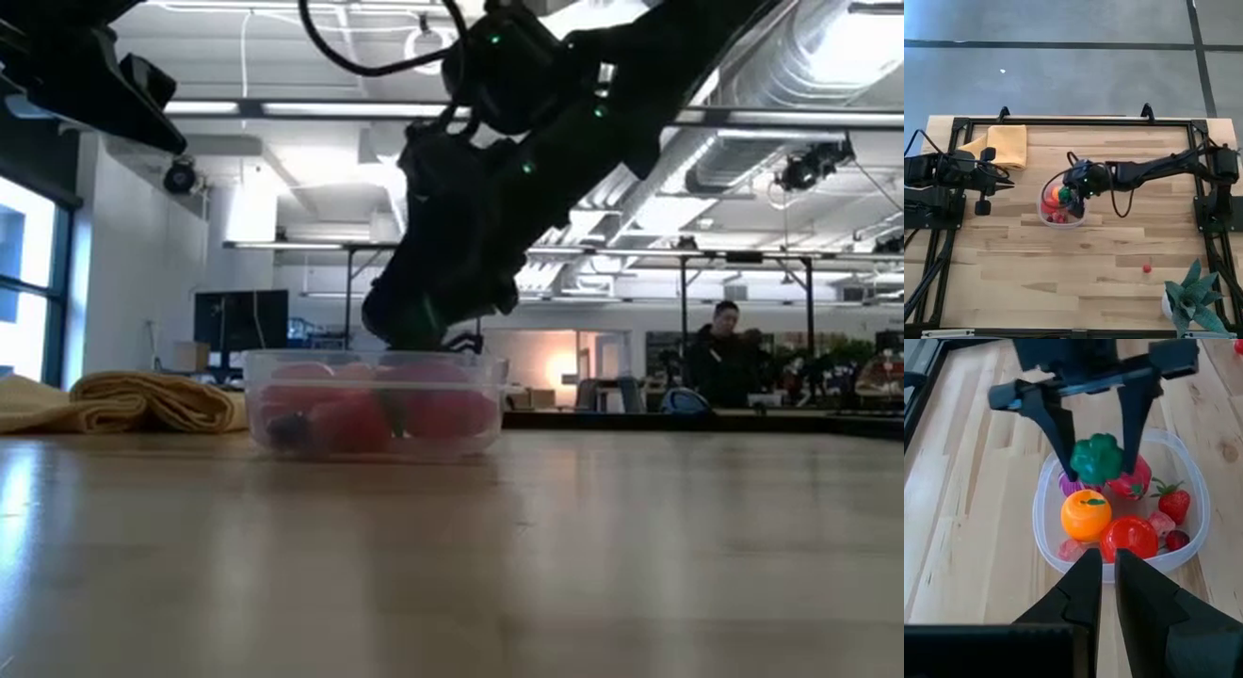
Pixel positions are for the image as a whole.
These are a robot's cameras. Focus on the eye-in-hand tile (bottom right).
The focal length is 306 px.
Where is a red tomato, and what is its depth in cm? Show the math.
Position in the image: (1129, 539)
Opposite edges: (1099, 542), (1155, 533)
Size in pixels = sqrt((1155 - 1099)^2 + (542 - 533)^2) = 57 px
Actual size ≈ 5.3 cm
Depth = focal length * actual size / size in pixels = 306 * 5.3 / 57 = 28.5 cm
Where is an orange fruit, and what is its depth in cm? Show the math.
Position in the image: (1087, 515)
Opposite edges: (1071, 539), (1098, 492)
Size in pixels = sqrt((1098 - 1071)^2 + (539 - 492)^2) = 54 px
Actual size ≈ 5.3 cm
Depth = focal length * actual size / size in pixels = 306 * 5.3 / 54 = 30.0 cm
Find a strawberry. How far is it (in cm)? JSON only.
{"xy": [1174, 503], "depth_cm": 30.3}
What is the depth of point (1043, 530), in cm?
35.8
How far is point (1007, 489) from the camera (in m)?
0.406
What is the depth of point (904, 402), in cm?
58.6
